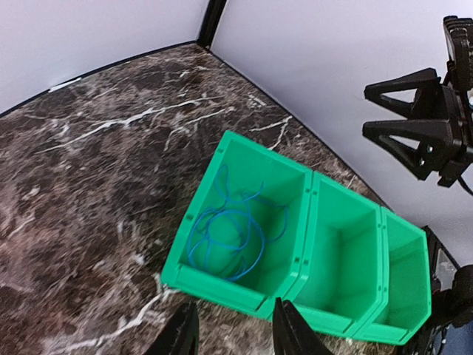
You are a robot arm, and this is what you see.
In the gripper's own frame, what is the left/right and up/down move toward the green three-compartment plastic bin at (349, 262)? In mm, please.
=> right by 164 mm; down by 150 mm
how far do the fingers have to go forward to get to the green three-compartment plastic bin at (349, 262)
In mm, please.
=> 181 mm
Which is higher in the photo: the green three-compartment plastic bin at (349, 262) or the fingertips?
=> the green three-compartment plastic bin at (349, 262)
